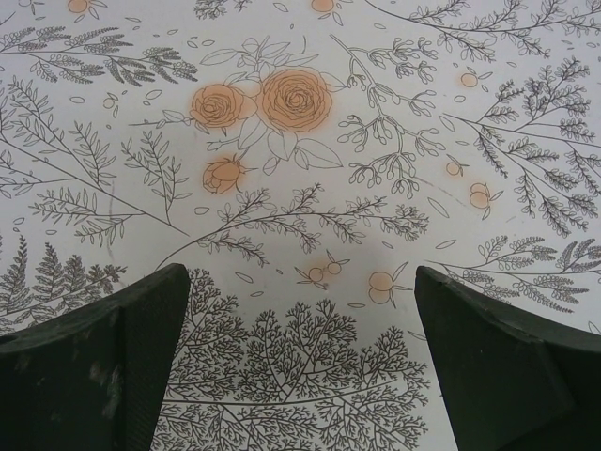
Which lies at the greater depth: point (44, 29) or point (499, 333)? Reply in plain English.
That's point (44, 29).
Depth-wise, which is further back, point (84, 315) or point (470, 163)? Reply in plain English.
Point (470, 163), it's more distant.
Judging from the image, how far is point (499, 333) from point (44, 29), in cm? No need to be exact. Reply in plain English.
The distance is about 26 centimetres.
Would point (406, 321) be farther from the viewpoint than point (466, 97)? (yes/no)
No.
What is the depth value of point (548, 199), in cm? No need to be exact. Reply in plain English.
18 centimetres.
